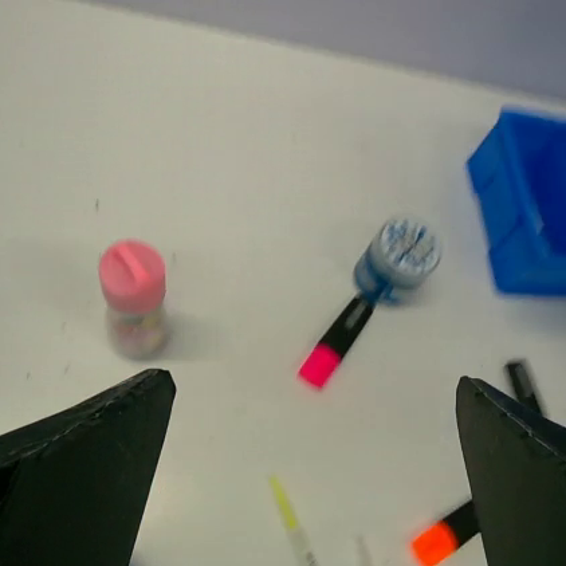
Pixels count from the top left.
> Is the yellow pen located at [307, 559] still farther away than 9 centimetres along the line the tool tip is pointing?
Options: No | Yes
No
> Is the pink-capped bottle located at [132, 264] still farther away than 8.2 centimetres along the line the tool tip is pointing?
Options: Yes | No
Yes
> The pink-capped bottle located at [132, 264], left or right of the fingertips, and how much?
Options: 12.5 centimetres left | 12.5 centimetres right
12.5 centimetres left
